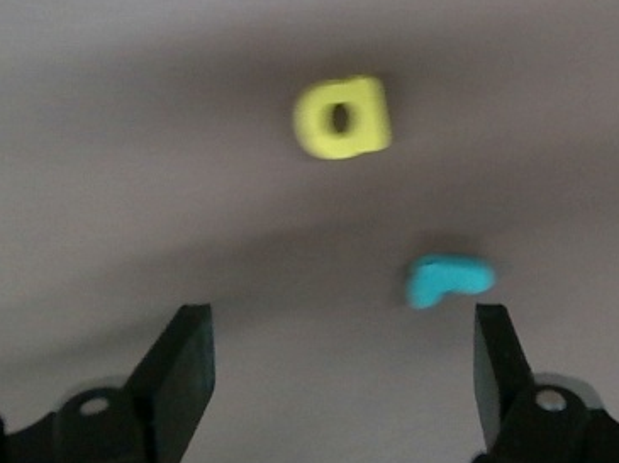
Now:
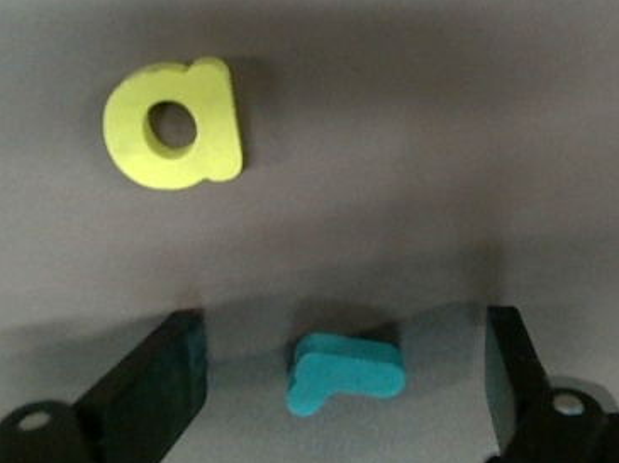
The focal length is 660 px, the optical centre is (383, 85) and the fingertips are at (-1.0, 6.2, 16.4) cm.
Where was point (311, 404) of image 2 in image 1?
[428, 299]
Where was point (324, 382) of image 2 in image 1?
[437, 284]
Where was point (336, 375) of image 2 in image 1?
[445, 279]
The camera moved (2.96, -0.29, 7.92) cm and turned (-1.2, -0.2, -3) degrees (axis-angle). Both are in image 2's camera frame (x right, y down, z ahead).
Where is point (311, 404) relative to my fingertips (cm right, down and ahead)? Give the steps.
In image 1: (428, 299)
Lens distortion: small
With the camera's turn undone = (428, 299) rotated by (1.2, 0.2, 3) degrees = (419, 286)
Shift in y = 286 - 404 = -118 px
Pixels from centre = 286 - 85 = 201 px
Depth = (focal length * move down - pixels from centre * move ahead) / shift = (660 * (-0.29) - 201 * 7.92) / (-118) = (-191.4 - 1591.92) / (-118) = -1783.32 / (-118) = 15.1 cm
Right of the camera = (x - centre x) * depth / focal length = (311 - 383) * 15.1 / 660 = -1.6 cm
Down from the camera = (y - centre y) * depth / focal length = (404 - 85) * 15.1 / 660 = 7.3 cm
Offset = (right, down, depth) - fingertips = (-1.6, 7.3, 15.1) - (-1.0, 6.2, 16.4) = (-0.6, 1.1, -1.3) cm
If I closed now, would that point be between the fingertips? maybe
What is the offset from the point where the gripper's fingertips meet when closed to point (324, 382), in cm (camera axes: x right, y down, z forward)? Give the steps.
In image 1: (437, 284)
Lens distortion: small
With the camera's turn undone = (437, 284) rotated by (1.2, 0.2, 3) degrees = (429, 272)
Shift in y = 272 - 382 = -110 px
Pixels from centre = 272 - 85 = 187 px
Depth = (focal length * move down - pixels from centre * move ahead) / shift = (660 * (-0.29) - 187 * 7.92) / (-110) = (-191.4 - 1481.04) / (-110) = -1672.44 / (-110) = 15.2 cm
Right of the camera = (x - centre x) * depth / focal length = (324 - 383) * 15.2 / 660 = -1.4 cm
Down from the camera = (y - centre y) * depth / focal length = (382 - 85) * 15.2 / 660 = 6.8 cm
Offset = (right, down, depth) - fingertips = (-1.4, 6.8, 15.2) - (-1.0, 6.2, 16.4) = (-0.4, 0.6, -1.2) cm
If I closed now, would that point be between the fingertips? yes
